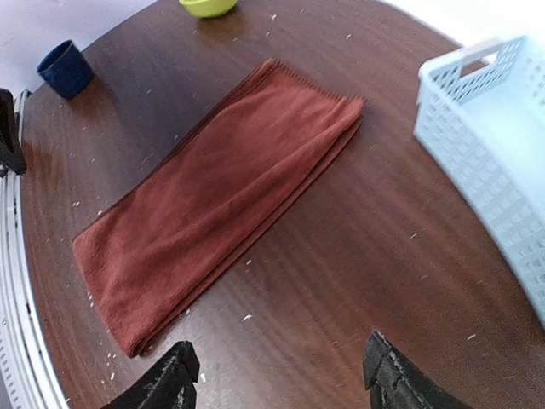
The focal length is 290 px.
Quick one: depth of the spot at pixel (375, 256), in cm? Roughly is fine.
23 centimetres
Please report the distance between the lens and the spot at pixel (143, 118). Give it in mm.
355 millimetres
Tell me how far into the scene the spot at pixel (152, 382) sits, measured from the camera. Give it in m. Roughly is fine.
0.06 metres
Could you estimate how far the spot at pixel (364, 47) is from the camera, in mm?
349 millimetres
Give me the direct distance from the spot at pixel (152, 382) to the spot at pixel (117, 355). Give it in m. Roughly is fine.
0.23 metres
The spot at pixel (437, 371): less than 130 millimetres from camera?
No
